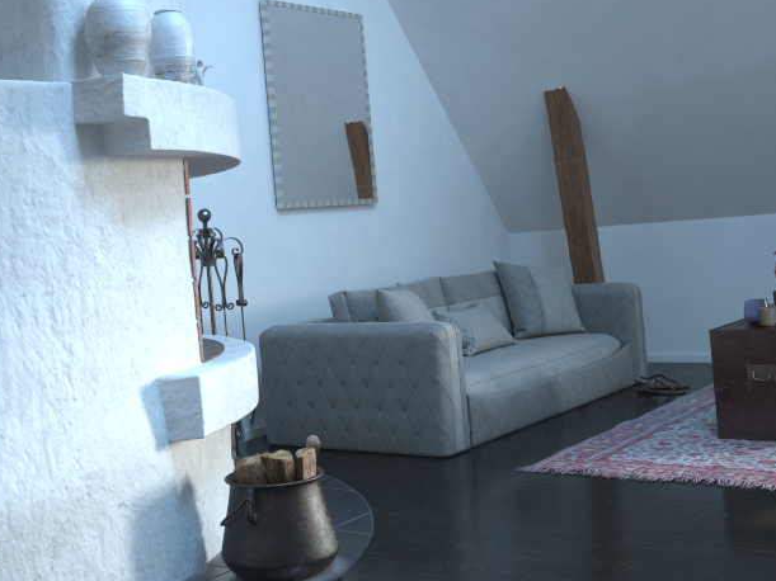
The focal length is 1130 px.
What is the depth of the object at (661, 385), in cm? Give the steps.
Opposite edges: (635, 386), (688, 386)
Actual size ≈ 30.0 cm
Size in the image = 688 − 635 = 53 px
Distance = focal length × actual size / size in the image = 1130 × 30.0 / 53 = 639.6 cm
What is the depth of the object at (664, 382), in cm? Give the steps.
Opposite edges: (637, 386), (688, 386)
Actual size ≈ 29.3 cm
Size in the image = 688 − 637 = 51 px
Distance = focal length × actual size / size in the image = 1130 × 29.3 / 51 = 649.2 cm
